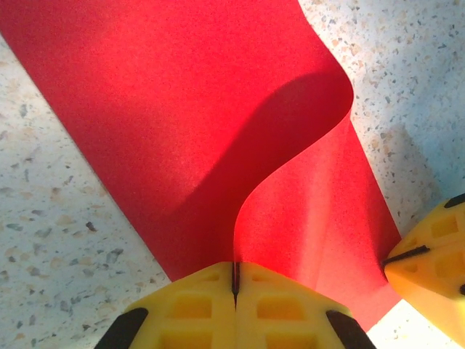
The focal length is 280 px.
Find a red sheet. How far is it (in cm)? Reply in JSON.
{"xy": [192, 102], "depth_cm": 9.6}
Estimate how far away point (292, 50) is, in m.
0.11
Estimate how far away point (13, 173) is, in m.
0.08
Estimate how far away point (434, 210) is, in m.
0.13
